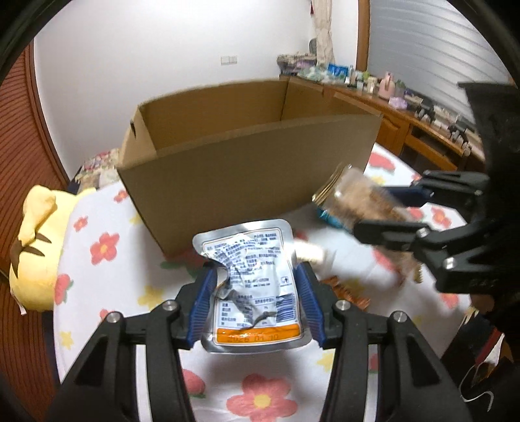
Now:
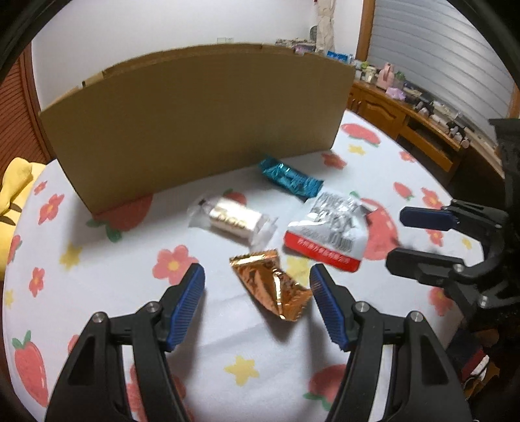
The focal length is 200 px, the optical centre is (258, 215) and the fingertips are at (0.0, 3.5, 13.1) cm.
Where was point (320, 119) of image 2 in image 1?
[355, 161]
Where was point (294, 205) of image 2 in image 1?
[345, 238]
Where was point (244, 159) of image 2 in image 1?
[295, 200]
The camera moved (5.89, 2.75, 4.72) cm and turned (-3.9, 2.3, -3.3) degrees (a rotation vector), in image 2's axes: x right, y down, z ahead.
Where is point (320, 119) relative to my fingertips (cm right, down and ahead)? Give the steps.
Same point in image 1: (355, 161)
Lens distortion: too large to triangulate
Depth ≈ 20.3 cm
Right of the camera ≈ 7.2 cm
Down from the camera ≈ -11.1 cm
Offset = (right, down, depth) − fingertips = (7.2, -11.1, 20.3) − (0.0, 3.5, 13.1) = (7.2, -14.6, 7.2) cm
Would closing now pinch that exact spot? no
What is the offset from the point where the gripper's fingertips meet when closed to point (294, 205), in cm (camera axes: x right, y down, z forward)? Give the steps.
Same point in image 1: (345, 238)
Lens distortion: too large to triangulate
Depth ≈ 18.5 cm
Right of the camera = (x − centre x) × depth ÷ focal length = (294 − 258) × 18.5 ÷ 200 = 3.3 cm
Down from the camera = (y − centre y) × depth ÷ focal length = (205 − 215) × 18.5 ÷ 200 = -0.9 cm
Offset = (right, down, depth) − fingertips = (3.3, -0.9, 18.5) − (0.0, 3.5, 13.1) = (3.3, -4.4, 5.4) cm
Would closing now pinch that exact spot? no
